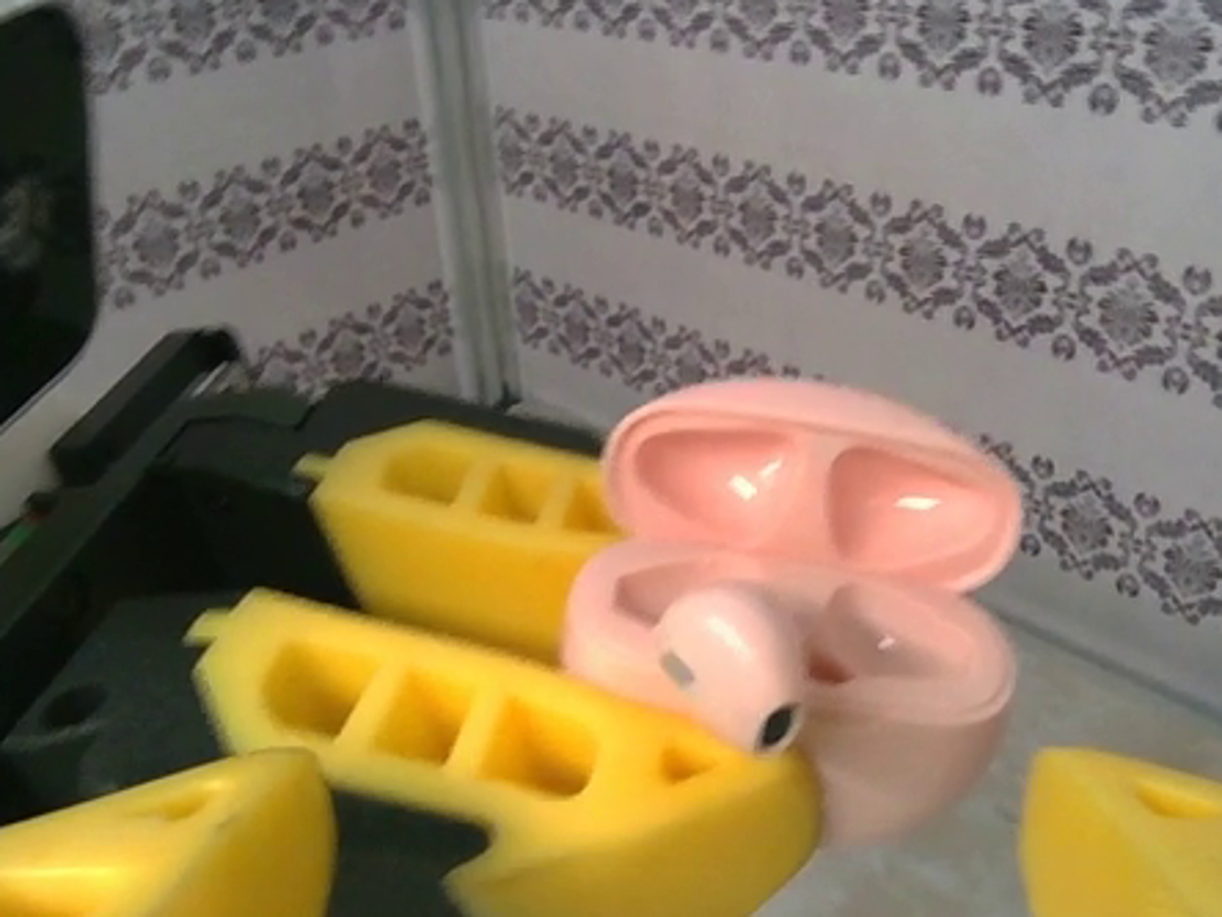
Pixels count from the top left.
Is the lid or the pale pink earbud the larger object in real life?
The lid
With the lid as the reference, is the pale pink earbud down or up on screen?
Down
